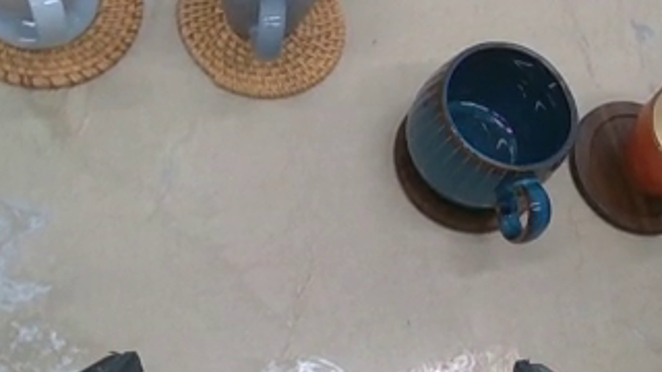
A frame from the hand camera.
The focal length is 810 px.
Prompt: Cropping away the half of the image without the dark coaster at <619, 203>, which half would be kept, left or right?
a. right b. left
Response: a

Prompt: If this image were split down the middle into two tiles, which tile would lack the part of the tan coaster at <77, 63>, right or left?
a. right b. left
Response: a

